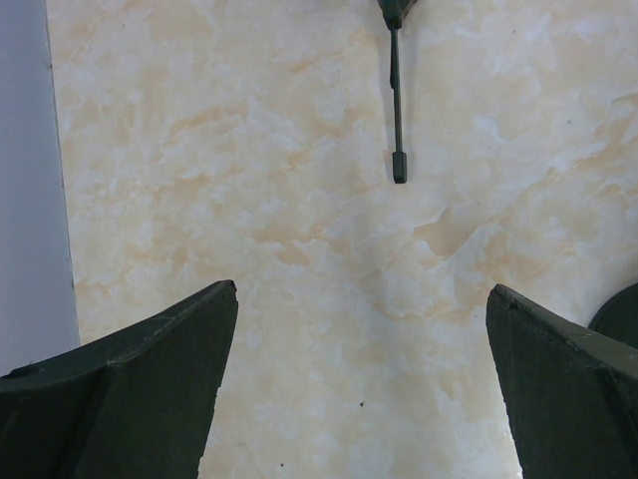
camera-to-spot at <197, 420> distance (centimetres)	11.9
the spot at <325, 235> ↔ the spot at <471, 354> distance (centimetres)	13.1
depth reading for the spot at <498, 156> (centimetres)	27.8
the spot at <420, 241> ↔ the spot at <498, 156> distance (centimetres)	7.8
